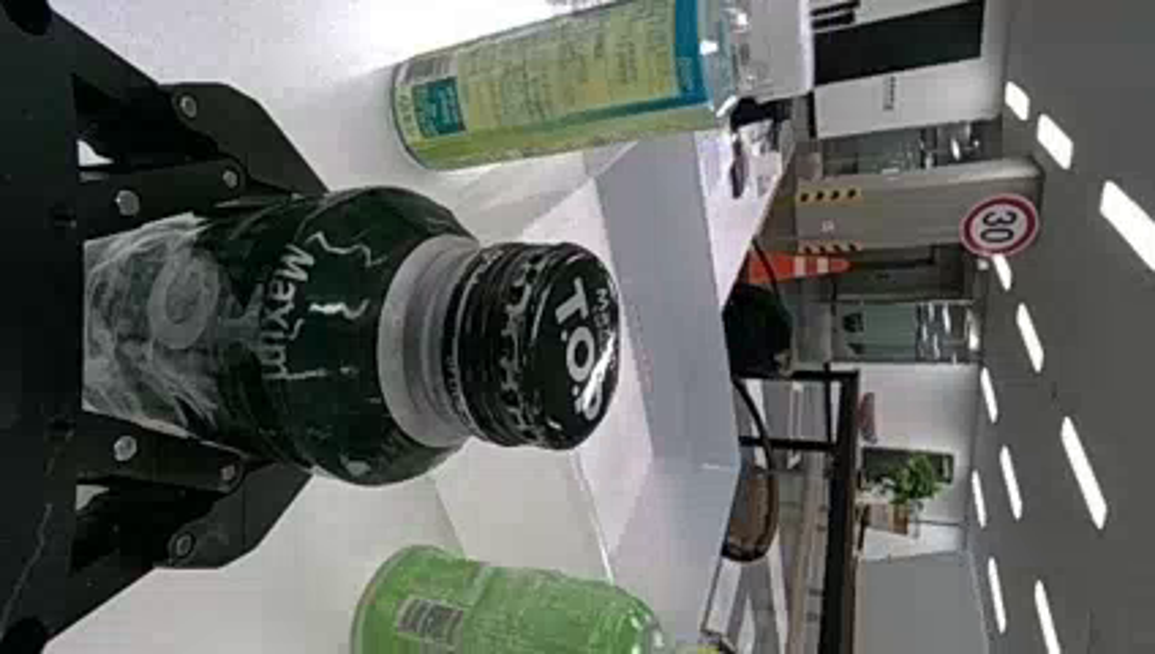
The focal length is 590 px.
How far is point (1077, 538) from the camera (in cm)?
494.0
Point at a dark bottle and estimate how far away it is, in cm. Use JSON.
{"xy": [314, 333], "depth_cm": 9.3}
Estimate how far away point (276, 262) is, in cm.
9.8
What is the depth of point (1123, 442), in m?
4.291
